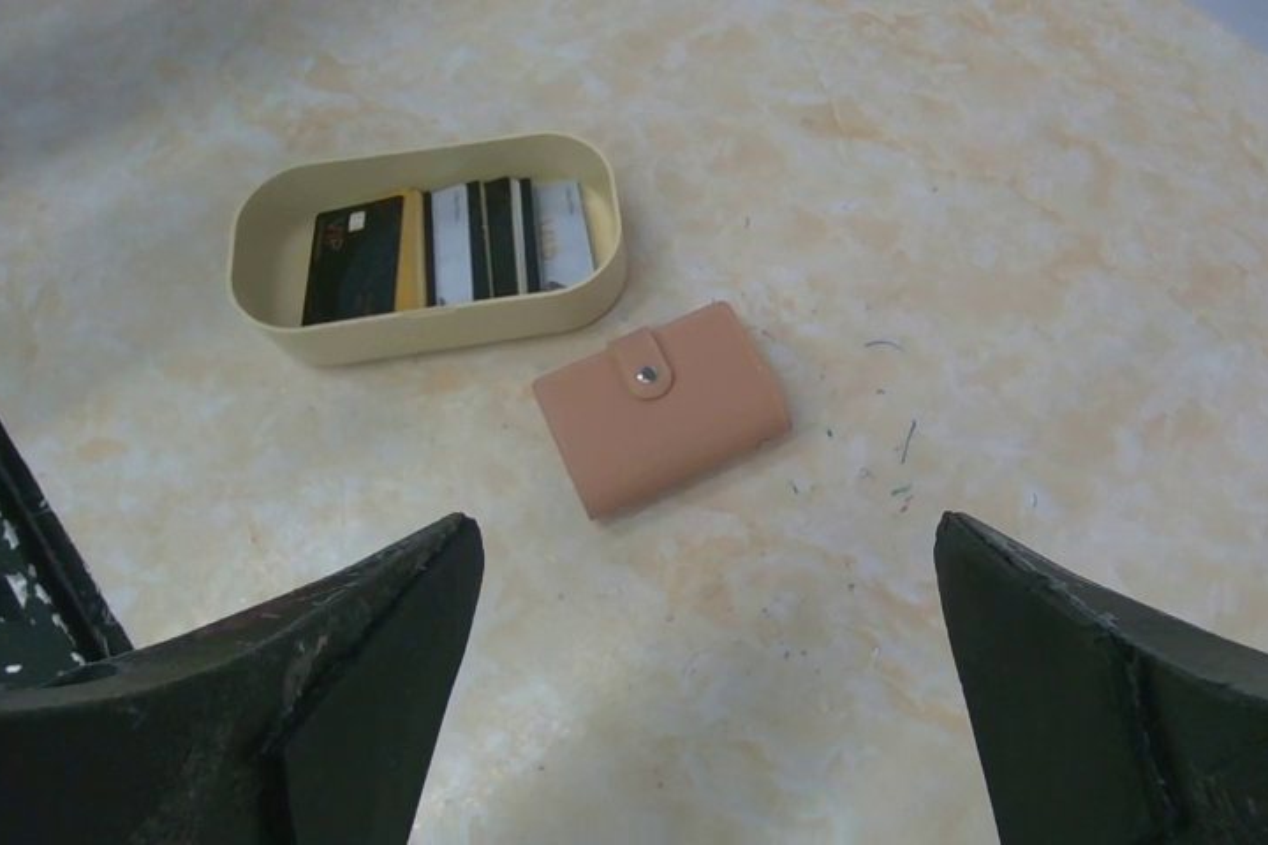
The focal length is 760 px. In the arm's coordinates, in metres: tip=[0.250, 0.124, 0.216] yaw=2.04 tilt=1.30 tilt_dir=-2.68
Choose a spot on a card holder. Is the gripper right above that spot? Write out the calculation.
Card holder: pixel (668, 404)
Spot straight below the gripper: (698, 669)
Gap right in the image ≈ -0.017 m
Gap up in the image ≈ 0.115 m
Image right, in the arm's axes = (cos(yaw), sin(yaw)) = (cos(2.04), sin(2.04)) = (-0.452, 0.892)
Image up, in the arm's axes = (-sin(yaw), cos(yaw)) = (-0.892, -0.452)
Move = gap right × image right + gap up × image up = -0.017 × (-0.452, 0.892) + 0.115 × (-0.892, -0.452) = (-0.095, -0.067) m
Goal = tip + move = (0.250, 0.124) + (-0.095, -0.067) = (0.155, 0.057) m
Length of the move = √((-0.095)² + (-0.067)²) = 0.116 m
Lined up (within 0.02 m)? 0.116 ≥ 0.02, so no
